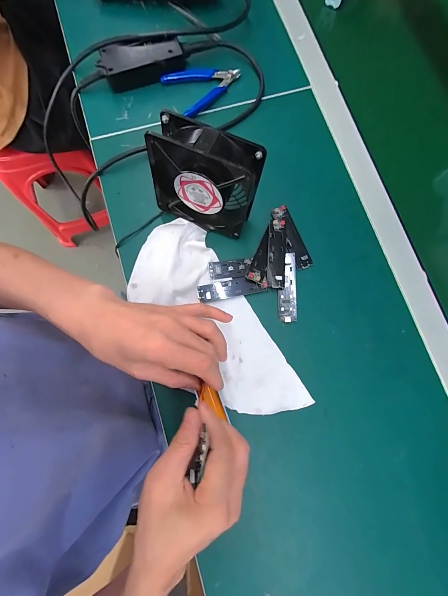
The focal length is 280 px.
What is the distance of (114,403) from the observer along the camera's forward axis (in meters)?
0.380

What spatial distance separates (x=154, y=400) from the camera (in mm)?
497

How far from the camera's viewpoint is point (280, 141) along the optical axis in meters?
0.398

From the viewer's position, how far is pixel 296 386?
34.6 cm

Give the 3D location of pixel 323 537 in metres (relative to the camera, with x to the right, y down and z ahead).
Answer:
(0.112, 0.268, 0.313)

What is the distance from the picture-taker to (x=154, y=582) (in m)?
0.221

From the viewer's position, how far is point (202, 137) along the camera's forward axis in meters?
0.277

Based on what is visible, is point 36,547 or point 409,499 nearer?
point 36,547

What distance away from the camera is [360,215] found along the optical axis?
0.386 meters

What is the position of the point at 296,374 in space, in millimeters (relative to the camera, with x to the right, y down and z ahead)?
(91, 96, 350)

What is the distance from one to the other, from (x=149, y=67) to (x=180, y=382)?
1.465 feet

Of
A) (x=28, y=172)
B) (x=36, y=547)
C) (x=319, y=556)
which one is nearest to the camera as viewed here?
(x=36, y=547)

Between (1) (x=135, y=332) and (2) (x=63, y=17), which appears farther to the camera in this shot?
(2) (x=63, y=17)

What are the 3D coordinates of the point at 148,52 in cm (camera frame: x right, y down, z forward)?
(-11.1, -36.0, 40.9)

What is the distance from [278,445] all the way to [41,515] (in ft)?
0.794

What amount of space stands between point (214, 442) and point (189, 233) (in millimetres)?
259

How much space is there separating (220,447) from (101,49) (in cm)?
54.9

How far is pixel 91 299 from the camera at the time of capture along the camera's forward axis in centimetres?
27.0

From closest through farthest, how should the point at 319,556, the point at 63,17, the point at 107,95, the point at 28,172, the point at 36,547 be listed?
the point at 36,547 < the point at 319,556 < the point at 107,95 < the point at 63,17 < the point at 28,172

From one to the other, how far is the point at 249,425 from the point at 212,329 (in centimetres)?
14.1

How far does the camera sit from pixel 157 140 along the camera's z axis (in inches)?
10.76

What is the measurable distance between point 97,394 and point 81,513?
133 mm

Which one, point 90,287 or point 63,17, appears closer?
point 90,287
